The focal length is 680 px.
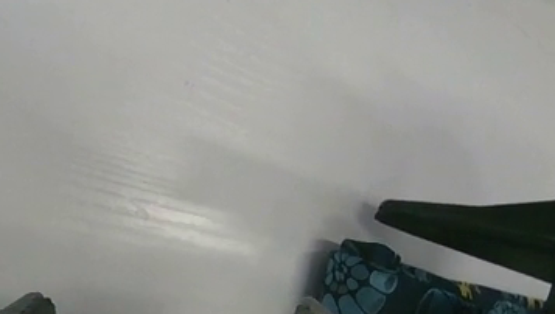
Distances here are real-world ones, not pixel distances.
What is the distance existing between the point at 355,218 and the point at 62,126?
13.7 centimetres

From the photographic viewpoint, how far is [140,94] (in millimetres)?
206

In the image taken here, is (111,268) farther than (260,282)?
No

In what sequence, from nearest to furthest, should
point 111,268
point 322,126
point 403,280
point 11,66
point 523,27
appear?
1. point 11,66
2. point 111,268
3. point 403,280
4. point 322,126
5. point 523,27

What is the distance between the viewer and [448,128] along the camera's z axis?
33.0 centimetres

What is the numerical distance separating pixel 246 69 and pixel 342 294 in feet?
0.286

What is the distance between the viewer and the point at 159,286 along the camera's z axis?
0.211 meters

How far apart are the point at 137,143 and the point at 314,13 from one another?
94 mm

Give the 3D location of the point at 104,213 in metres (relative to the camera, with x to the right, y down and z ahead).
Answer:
(-0.052, 0.017, 0.197)

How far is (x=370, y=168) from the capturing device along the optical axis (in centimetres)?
28.8

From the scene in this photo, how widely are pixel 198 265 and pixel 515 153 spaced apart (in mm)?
220

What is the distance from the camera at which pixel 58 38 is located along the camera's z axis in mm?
186

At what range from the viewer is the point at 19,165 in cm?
17.7

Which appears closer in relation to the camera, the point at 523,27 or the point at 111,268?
the point at 111,268

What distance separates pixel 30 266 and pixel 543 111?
31.3cm

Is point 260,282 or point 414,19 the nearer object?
point 260,282

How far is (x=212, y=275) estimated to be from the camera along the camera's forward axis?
227 mm

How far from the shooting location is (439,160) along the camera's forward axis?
32.6 cm

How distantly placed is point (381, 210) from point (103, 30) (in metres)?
0.133

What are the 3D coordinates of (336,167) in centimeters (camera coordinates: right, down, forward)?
(2.3, 0.5, 27.3)

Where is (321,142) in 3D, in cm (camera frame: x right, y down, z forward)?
(1.6, -0.5, 26.5)

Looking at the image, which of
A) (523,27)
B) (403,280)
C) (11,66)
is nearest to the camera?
(11,66)

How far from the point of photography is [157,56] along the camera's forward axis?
211 mm
